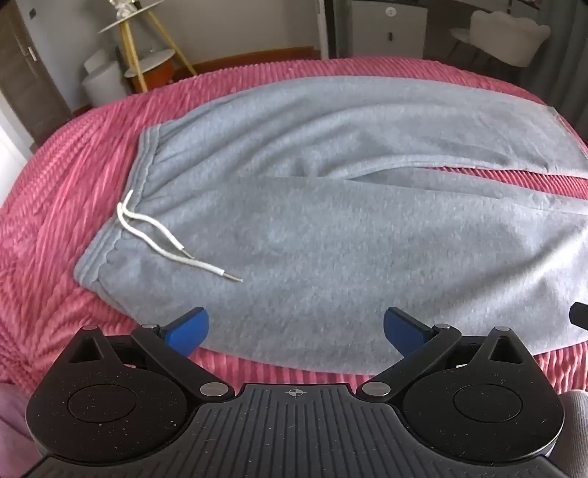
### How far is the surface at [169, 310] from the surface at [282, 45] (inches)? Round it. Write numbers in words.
Seventy-seven inches

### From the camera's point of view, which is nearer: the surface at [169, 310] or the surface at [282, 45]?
The surface at [169, 310]

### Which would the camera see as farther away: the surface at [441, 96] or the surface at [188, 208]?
The surface at [441, 96]

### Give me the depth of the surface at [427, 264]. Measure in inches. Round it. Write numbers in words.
Eleven inches

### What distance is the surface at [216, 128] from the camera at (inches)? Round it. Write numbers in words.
Sixteen inches

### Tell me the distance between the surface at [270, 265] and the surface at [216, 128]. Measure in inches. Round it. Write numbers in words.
Ten inches

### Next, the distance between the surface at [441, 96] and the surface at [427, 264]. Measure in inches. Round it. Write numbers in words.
Fourteen inches

